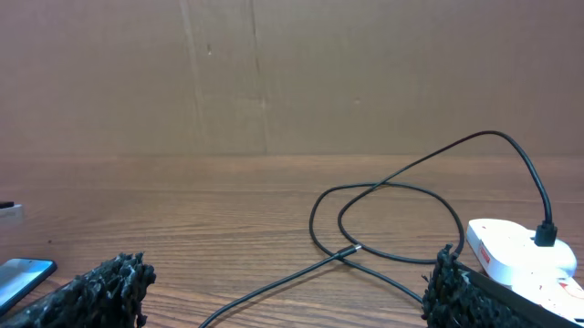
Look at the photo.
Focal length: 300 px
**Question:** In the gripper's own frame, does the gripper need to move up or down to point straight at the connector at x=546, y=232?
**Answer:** down

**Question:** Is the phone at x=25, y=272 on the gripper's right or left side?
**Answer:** left

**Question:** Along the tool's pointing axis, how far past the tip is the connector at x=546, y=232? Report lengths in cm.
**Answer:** ~14.3 cm

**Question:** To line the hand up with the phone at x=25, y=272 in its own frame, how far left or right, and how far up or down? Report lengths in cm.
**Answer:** left 32.8 cm / down 20.3 cm

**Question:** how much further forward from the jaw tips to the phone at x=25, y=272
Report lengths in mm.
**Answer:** ~199 mm

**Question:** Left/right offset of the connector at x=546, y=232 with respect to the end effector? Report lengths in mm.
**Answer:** right 229 mm

